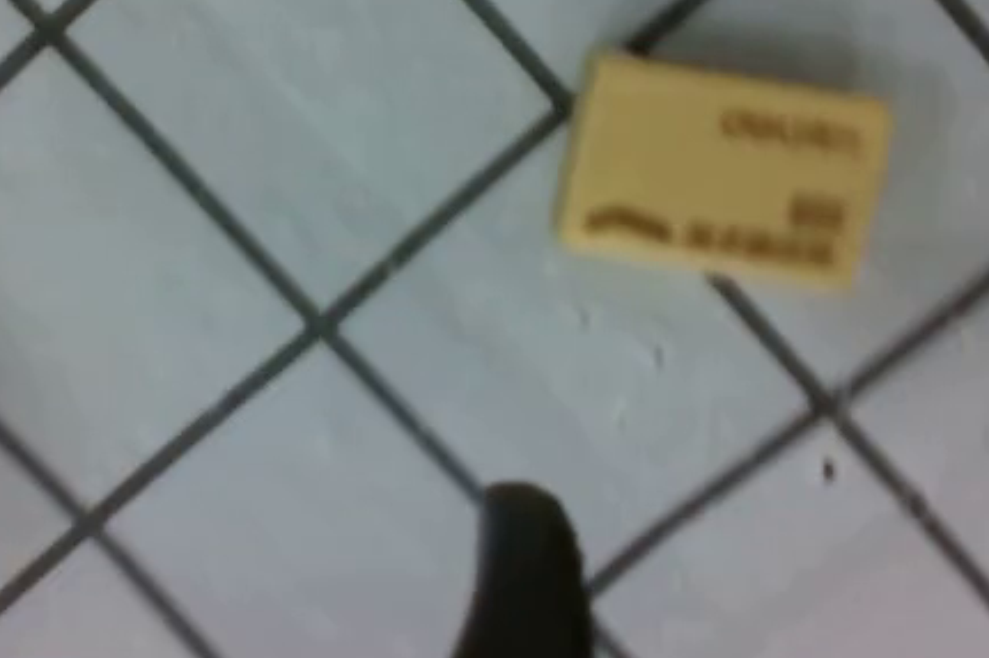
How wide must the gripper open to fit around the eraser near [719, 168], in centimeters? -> Maybe 2.5 centimeters.
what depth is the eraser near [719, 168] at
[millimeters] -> About 174 millimeters.
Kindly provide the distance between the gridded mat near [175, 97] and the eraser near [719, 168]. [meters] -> Approximately 0.069 meters.
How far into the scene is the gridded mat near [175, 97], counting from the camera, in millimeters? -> About 178 millimeters.
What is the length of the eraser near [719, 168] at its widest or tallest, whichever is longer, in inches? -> Approximately 1.5 inches.
